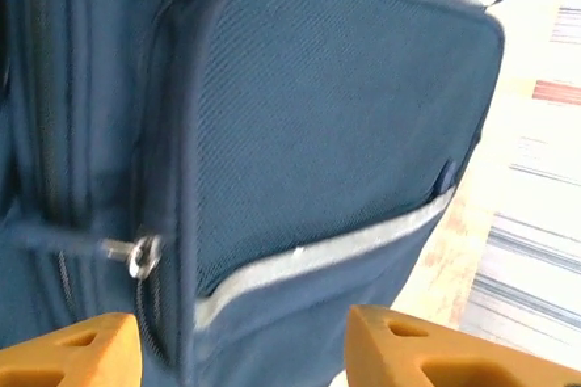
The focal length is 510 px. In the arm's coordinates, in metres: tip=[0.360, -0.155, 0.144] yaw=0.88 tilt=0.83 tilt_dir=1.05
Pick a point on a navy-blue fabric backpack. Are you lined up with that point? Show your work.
Navy-blue fabric backpack: pixel (331, 95)
Spot straight below the gripper: (43, 207)
Gap right in the picture ≈ 0.098 m
Gap up in the picture ≈ 0.019 m
Picture right, in the arm's axes = (cos(yaw), sin(yaw)) = (cos(0.88), sin(0.88)) = (0.637, 0.771)
Picture up, in the arm's axes = (-sin(yaw), cos(yaw)) = (-0.771, 0.637)
Move = gap right × picture right + gap up × picture up = 0.098 × (0.637, 0.771) + 0.019 × (-0.771, 0.637) = (0.048, 0.088) m
New position = tip + move = (0.360, -0.155) + (0.048, 0.088) = (0.408, -0.067) m
Distance to move = √(0.048² + 0.088²) = 0.100 m
Lined up (within 0.02 m)? 0.100 ≥ 0.02, so no
